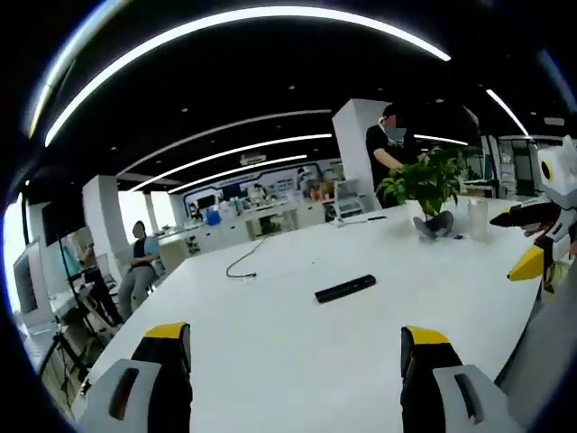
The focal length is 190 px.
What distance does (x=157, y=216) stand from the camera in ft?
13.228

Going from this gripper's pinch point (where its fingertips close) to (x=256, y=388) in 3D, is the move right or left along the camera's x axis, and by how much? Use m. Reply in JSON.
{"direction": "left", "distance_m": 0.059}

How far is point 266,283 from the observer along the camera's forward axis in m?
0.558

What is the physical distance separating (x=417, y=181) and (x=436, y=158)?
150 millimetres

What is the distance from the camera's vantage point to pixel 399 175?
0.725 m

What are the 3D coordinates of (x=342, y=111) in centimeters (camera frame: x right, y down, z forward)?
(82.3, -228.5, 300.4)

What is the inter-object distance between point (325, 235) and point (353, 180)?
236.9cm

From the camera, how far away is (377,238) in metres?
0.725

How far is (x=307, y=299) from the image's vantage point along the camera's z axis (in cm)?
43.0

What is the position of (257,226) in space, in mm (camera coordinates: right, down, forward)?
(-858, -122, 3925)

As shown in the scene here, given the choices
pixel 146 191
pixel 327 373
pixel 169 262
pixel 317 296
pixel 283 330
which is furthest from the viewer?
pixel 146 191

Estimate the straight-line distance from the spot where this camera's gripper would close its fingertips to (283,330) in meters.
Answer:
0.255

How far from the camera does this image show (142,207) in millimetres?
3654

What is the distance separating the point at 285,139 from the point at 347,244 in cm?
437.9

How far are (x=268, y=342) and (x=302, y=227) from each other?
2.537m

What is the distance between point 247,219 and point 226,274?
82.54 inches

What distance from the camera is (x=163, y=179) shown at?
4167mm

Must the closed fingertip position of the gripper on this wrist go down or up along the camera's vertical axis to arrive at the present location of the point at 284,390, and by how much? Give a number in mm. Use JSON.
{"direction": "down", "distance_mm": 168}

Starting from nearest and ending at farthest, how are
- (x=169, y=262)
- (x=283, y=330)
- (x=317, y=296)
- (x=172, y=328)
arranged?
(x=172, y=328) → (x=283, y=330) → (x=317, y=296) → (x=169, y=262)

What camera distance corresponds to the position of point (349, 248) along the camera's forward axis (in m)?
0.697

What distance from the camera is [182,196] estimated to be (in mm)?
4856

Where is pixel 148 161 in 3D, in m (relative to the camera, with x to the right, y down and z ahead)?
(-3.347, -1.598, 3.045)

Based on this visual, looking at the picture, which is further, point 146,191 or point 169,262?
point 146,191

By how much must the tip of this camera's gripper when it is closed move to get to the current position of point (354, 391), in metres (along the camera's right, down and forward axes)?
(0.075, 0.153, 0.050)

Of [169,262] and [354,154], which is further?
[354,154]

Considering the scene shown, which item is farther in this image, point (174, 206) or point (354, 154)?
point (174, 206)

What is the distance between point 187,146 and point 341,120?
3.247m
